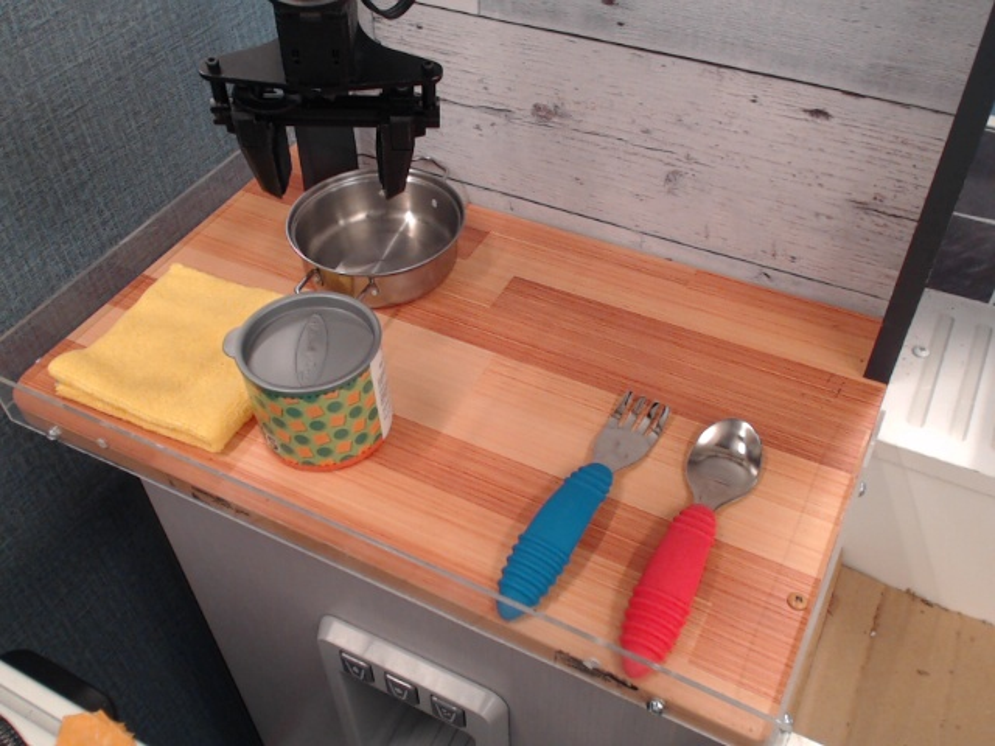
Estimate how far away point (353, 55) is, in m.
0.409
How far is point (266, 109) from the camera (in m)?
0.421
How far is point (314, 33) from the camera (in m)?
0.383
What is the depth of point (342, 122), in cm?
42.9
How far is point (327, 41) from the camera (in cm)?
38.6
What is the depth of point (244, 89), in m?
0.418
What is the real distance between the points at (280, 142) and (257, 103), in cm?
3.6
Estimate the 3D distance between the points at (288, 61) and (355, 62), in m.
0.033
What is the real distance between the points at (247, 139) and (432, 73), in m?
0.088
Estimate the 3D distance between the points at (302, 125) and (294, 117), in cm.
0.5
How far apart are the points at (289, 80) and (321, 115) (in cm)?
2.7
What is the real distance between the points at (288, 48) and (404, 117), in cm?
5.8
